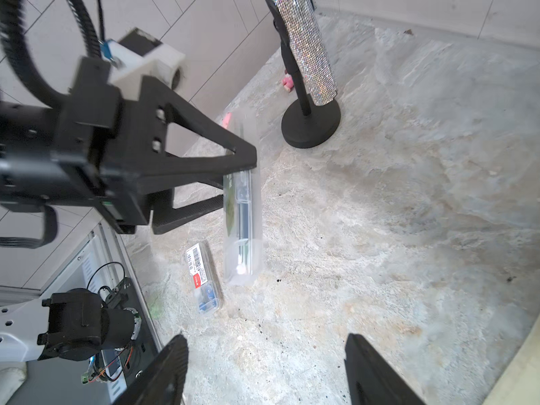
Operator: How far back from the lens is the spot at <459, 65> (mm)? Roughly is fine.
Robot: 389
Operator: Along the viewing direction, how far away is the spot at <45, 38> (mm)? Roughly is fine.
Robot: 405
Operator: What's the distance from my viewpoint to the spot at <336, 287> (mm)? Roughly is fine.
Robot: 323
